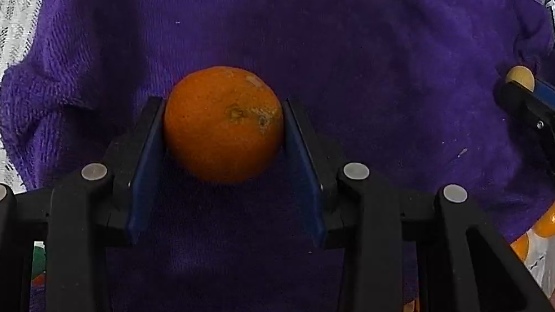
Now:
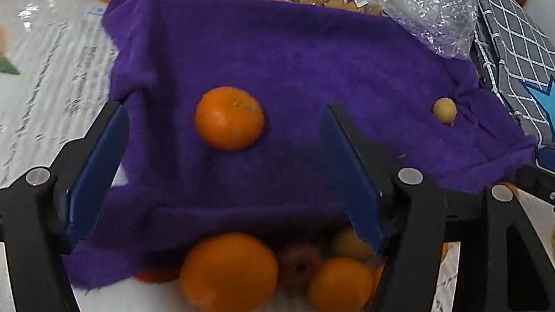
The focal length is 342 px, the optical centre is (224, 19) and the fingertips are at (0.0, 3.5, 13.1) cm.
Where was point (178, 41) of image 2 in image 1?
out of view
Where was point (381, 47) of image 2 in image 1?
out of view
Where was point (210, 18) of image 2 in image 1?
out of view
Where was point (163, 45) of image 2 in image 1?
out of view
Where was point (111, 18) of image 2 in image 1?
out of view
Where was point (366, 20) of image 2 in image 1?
out of view
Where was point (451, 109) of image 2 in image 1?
[529, 80]
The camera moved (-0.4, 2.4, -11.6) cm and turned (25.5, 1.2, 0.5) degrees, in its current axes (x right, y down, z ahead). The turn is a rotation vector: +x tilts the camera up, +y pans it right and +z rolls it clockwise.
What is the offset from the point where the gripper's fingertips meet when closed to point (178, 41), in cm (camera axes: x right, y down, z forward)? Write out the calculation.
In image 1: out of view, so can't triangulate
Estimated depth ≈ 27.6 cm
Right of the camera = (x − centre x) × depth ÷ focal length = (178 − 224) × 27.6 ÷ 342 = -3.7 cm
Down from the camera = (y − centre y) × depth ÷ focal length = (41 − 19) × 27.6 ÷ 342 = 1.8 cm
From the fingertips = (right, down, depth) − fingertips = (-3.7, 1.8, 27.6) − (0.0, 3.5, 13.1) = (-3.7, -1.7, 14.5) cm
If I closed now, would that point be between the fingertips? no
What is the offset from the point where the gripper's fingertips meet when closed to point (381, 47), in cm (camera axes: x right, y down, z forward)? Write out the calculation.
In image 1: out of view, so can't triangulate
Estimated depth ≈ 33.9 cm
Right of the camera ≈ 16.8 cm
Down from the camera ≈ 3.0 cm
From the fingertips = (right, down, depth) − fingertips = (16.8, 3.0, 33.9) − (0.0, 3.5, 13.1) = (16.8, -0.5, 20.8) cm
If I closed now, would that point be between the fingertips? no
